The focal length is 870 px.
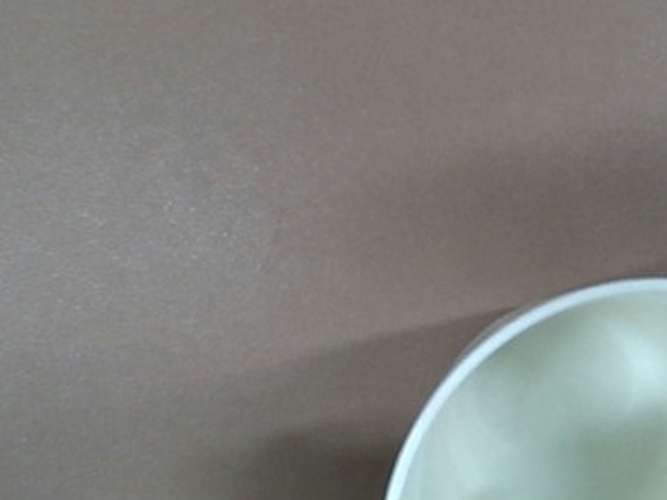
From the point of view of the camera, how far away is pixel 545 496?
7.72 inches

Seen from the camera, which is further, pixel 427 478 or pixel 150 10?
pixel 150 10

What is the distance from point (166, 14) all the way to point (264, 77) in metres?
0.027

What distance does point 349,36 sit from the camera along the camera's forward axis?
20.1cm

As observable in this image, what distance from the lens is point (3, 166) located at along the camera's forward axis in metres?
0.212

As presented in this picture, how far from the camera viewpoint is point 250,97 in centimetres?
20.4

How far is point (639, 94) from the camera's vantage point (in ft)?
0.636

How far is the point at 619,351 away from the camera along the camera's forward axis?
0.193 meters

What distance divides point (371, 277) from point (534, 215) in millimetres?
41

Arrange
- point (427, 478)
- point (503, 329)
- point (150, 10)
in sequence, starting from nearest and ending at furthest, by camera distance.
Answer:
point (503, 329), point (427, 478), point (150, 10)

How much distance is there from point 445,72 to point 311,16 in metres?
0.034

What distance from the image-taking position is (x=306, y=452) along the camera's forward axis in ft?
0.675

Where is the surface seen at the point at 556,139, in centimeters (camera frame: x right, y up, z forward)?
(5.2, 2.6, 19.7)

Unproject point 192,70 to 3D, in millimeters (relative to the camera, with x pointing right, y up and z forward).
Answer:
(-32, 42, 206)

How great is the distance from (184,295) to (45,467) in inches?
2.03

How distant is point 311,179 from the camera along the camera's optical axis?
203mm

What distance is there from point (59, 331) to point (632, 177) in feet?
0.454

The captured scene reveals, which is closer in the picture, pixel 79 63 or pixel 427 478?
pixel 427 478

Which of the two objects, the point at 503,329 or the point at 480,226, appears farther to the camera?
the point at 480,226

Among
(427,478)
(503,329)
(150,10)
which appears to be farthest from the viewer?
(150,10)

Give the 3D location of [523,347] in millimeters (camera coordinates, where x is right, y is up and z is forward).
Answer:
(44, -22, 196)

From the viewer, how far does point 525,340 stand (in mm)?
196

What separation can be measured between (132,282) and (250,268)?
2.8 cm
